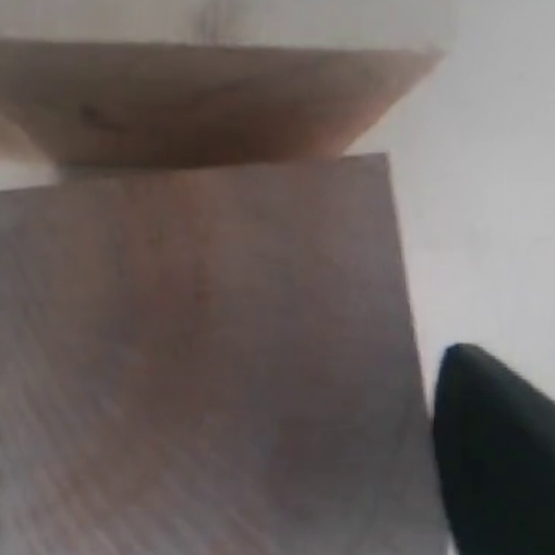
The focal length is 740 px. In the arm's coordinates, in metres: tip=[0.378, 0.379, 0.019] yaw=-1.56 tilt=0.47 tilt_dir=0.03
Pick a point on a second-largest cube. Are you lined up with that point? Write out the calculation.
Second-largest cube: pixel (198, 371)
Going straight down, the gripper lands at: (214, 385)
Gap right in the image ≈ -0.003 m
Gap up in the image ≈ 0.005 m
Image right, in the arm's axes = (cos(yaw), sin(yaw)) = (cos(-1.56), sin(-1.56)) = (0.011, -1.000)
Image up, in the arm's axes = (-sin(yaw), cos(yaw)) = (1.000, 0.011)
Move = gap right · image right + gap up · image up = -0.003 · (0.011, -1.000) + 0.005 · (1.000, 0.011) = (0.005, 0.003) m
Target = tip + move = (0.378, 0.379) + (0.005, 0.003) = (0.383, 0.382) m
Distance to move = √(0.005² + 0.003²) = 0.006 m
Lined up (within 0.02 m)? 0.006 < 0.02, so yes
